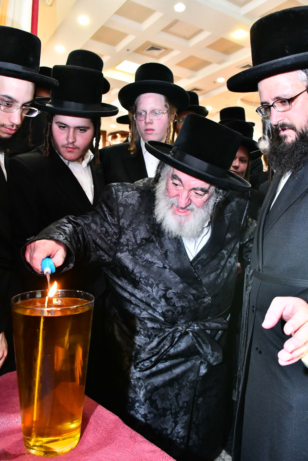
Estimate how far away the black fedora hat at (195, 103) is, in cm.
240.0
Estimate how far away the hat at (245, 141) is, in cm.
208.0
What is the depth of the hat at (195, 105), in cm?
240.0
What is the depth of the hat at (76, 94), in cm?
128.0
